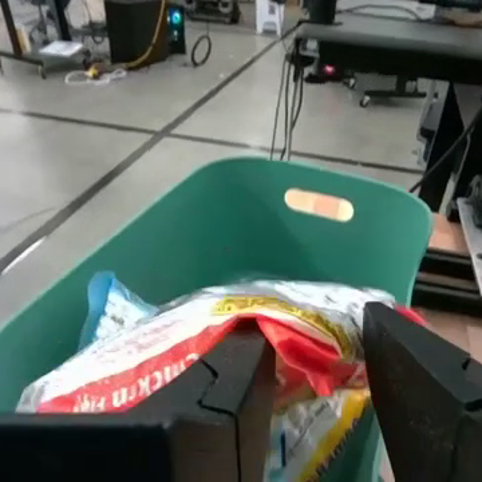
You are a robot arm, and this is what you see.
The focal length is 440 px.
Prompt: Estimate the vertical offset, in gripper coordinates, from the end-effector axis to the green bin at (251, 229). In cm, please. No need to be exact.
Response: down: 7 cm

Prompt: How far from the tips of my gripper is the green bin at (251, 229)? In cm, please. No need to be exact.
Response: approximately 29 cm

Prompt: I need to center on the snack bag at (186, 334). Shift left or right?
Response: left

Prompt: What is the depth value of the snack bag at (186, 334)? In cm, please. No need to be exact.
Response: approximately 10 cm

